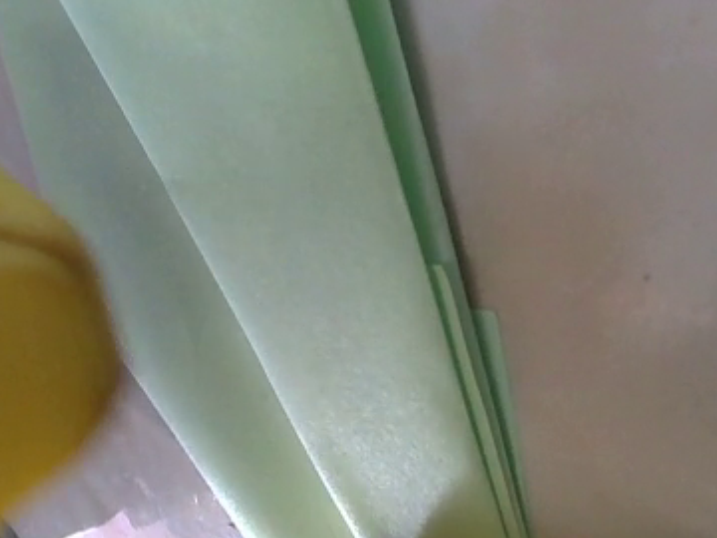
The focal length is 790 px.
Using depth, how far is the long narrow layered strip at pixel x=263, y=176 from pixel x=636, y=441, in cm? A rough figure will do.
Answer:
5 centimeters
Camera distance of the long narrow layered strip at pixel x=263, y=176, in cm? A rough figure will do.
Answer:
9 centimeters
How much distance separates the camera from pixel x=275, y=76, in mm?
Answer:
80 millimeters
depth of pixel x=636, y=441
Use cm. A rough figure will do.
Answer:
6 centimeters
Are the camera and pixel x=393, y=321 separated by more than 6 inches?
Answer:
No
